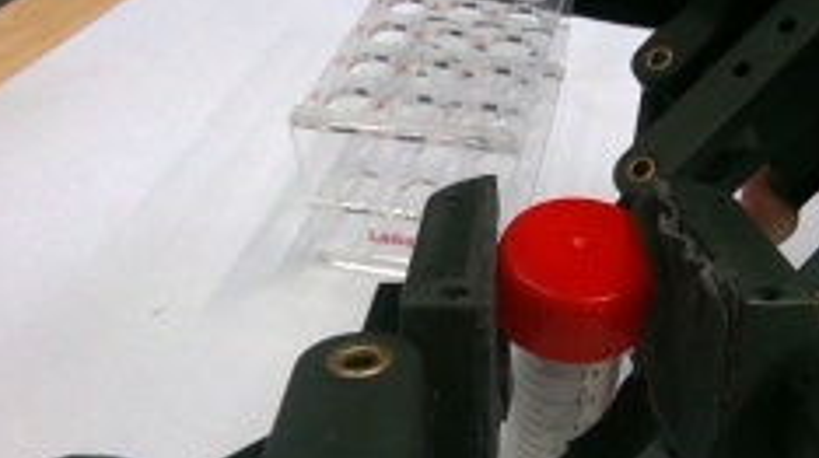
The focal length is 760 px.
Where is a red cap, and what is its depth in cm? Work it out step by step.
Location: (572, 260)
Edges: (574, 201), (574, 361)
Apparent size = 361 − 201 = 160 px
Actual size ≈ 2.1 cm
Depth = focal length × actual size / apparent size = 760 × 2.1 / 160 = 10.0 cm
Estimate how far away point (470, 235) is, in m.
0.088
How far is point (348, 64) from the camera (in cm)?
28.5
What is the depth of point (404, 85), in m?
0.279
